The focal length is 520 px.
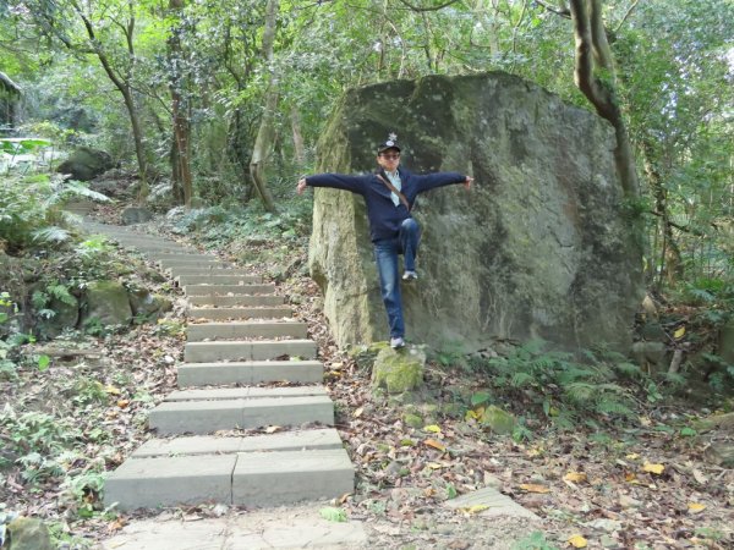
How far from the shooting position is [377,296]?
596 cm

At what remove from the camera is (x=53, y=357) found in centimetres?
561

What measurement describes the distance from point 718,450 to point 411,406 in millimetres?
2909

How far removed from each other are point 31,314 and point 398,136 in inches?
196

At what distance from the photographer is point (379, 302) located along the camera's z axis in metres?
5.95

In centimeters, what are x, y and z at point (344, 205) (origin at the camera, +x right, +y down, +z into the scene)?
(-28, -84, 629)

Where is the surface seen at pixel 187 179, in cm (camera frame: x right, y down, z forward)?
(-509, -273, 1467)

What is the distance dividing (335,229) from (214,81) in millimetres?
10089

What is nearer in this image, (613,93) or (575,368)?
(575,368)

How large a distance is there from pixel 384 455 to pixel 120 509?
1966 millimetres

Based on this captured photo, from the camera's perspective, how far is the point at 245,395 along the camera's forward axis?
514cm

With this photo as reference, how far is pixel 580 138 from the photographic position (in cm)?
743

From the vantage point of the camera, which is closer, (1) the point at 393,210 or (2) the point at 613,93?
(1) the point at 393,210

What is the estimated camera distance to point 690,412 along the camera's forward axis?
6.51m

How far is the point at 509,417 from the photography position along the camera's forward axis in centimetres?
498

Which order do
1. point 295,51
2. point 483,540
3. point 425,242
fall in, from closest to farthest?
point 483,540 → point 425,242 → point 295,51

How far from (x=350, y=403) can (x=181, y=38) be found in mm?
11162

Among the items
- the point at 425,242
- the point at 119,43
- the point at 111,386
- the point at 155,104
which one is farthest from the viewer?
the point at 155,104

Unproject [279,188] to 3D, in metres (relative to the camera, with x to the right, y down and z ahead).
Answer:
(-2.54, -2.50, 14.98)

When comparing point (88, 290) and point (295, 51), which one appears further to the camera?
point (295, 51)

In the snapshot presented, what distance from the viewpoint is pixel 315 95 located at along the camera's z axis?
10.7 meters

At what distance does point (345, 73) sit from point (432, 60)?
6.21 feet

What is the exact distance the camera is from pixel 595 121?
24.7 ft
